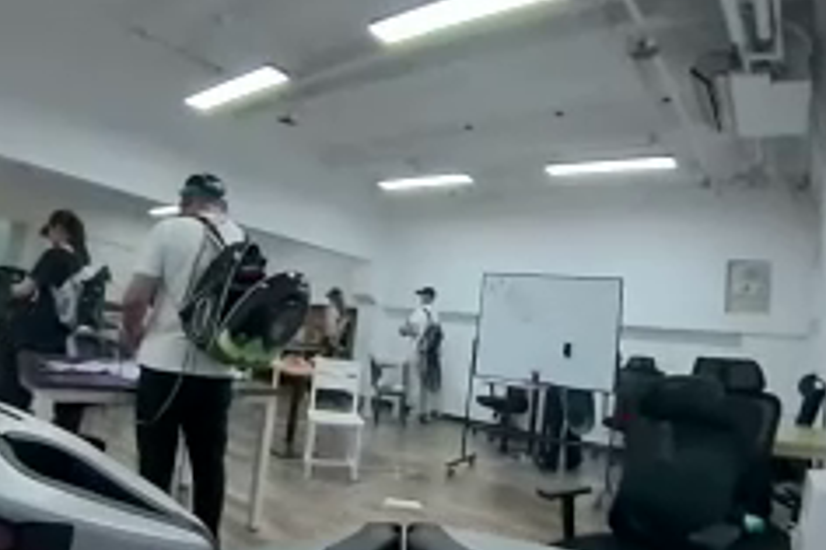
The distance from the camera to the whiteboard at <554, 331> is 4.12 m.
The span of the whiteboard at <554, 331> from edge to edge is 1.11 m.
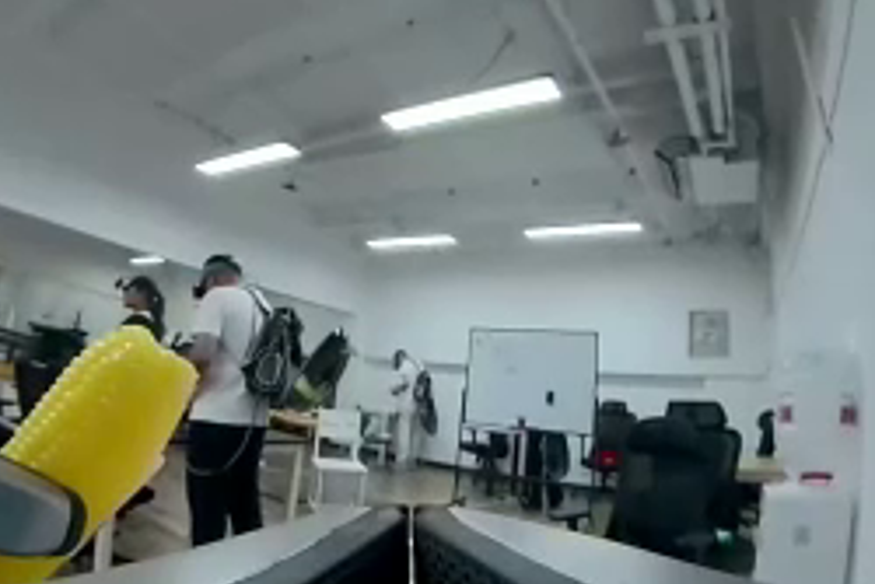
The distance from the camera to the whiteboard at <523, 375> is 4.56 m.
